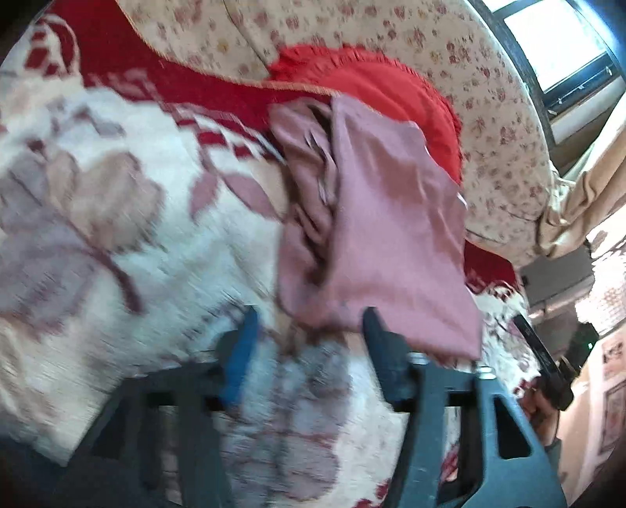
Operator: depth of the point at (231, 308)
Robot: 13.0 centimetres
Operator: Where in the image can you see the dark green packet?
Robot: dark green packet not found
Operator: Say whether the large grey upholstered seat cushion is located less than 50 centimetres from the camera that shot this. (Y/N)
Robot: not found
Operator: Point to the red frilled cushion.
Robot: (391, 90)
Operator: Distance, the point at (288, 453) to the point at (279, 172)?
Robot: 21.6 centimetres
